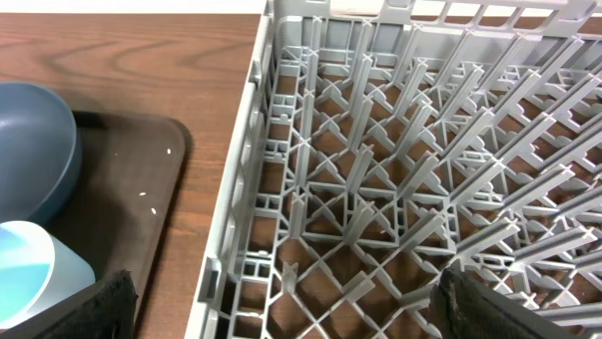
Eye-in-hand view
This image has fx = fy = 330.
the brown serving tray at pixel [108, 225] depth along approach from the fingertips: 210 mm
lateral gap from the gripper to the brown serving tray at pixel [108, 225]: 179 mm to the left
